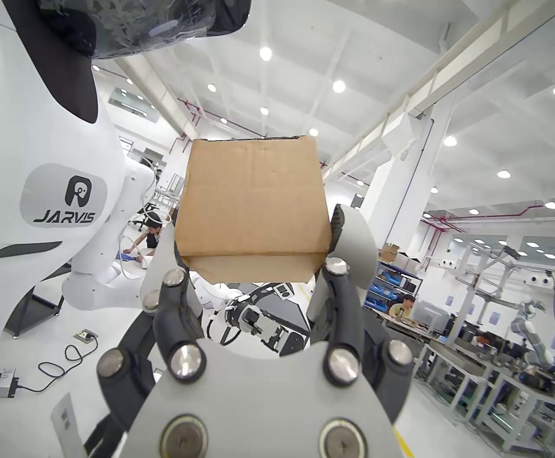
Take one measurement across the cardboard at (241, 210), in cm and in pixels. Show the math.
Actual span: about 7.5 cm
Endpoints: (179, 211), (326, 209)
Span in pixels = sqrt((326 - 179)^2 + (211 - 209)^2) = 147 px
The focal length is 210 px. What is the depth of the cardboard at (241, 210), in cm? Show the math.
Depth = focal length * actual span / span in pixels = 210 * 7.5 / 147 = 10.7 cm
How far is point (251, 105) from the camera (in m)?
5.707
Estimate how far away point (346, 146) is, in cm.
604.6
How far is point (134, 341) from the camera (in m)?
0.075
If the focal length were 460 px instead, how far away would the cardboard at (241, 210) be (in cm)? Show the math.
Depth = focal length * actual span / span in pixels = 460 * 7.5 / 147 = 23.5 cm
